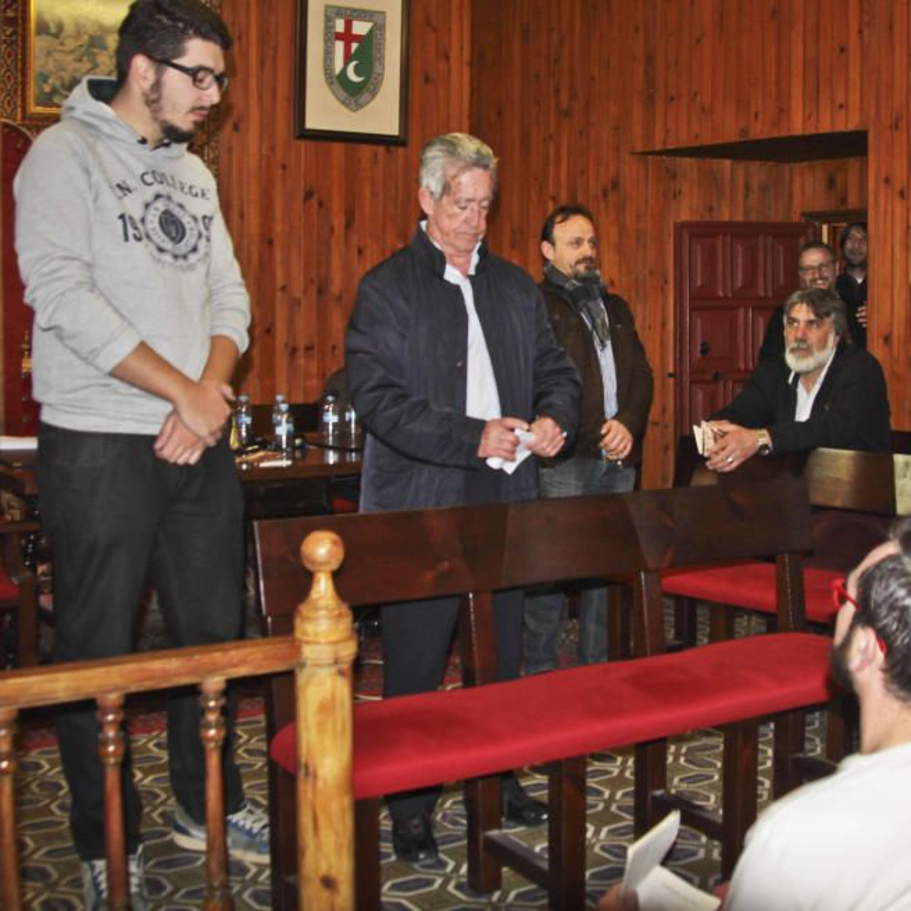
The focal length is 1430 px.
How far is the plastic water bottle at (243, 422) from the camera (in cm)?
608.6
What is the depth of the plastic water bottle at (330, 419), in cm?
659.8
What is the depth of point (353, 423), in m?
6.289
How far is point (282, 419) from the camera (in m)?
6.086
